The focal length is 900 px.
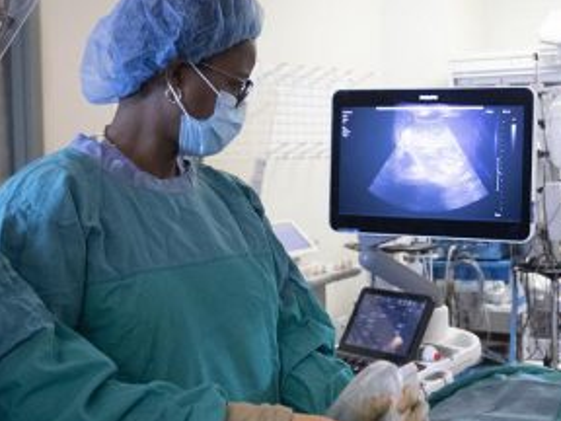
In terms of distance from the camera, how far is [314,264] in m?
4.06

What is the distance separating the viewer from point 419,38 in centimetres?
500

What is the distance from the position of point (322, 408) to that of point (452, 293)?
71.2 inches

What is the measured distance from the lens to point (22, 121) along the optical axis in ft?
10.9

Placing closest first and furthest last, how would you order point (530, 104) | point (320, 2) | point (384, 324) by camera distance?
1. point (530, 104)
2. point (384, 324)
3. point (320, 2)

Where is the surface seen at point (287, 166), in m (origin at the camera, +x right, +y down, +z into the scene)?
(0.04, -0.21, 4.41)

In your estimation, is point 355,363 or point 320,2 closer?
point 355,363

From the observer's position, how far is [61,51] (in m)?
3.44

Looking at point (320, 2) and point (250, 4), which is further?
point (320, 2)

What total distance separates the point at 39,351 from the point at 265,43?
3.24 m

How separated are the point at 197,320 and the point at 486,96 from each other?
38.2 inches

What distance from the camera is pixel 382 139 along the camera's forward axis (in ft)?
7.59

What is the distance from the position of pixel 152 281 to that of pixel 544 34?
3.34 m

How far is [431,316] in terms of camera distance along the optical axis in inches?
96.9

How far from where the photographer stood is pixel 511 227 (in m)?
2.08

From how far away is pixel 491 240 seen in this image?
6.94 ft

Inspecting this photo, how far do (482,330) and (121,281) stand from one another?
271 centimetres

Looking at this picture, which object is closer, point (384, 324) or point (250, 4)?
point (250, 4)

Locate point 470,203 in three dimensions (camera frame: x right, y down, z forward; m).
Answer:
(0.46, -0.02, 2.15)

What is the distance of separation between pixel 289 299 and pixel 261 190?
247cm

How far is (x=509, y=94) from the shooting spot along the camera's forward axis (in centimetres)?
209

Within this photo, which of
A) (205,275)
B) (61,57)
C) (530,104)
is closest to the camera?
(205,275)

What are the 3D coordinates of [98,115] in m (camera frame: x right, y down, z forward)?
(-0.69, -0.37, 3.65)
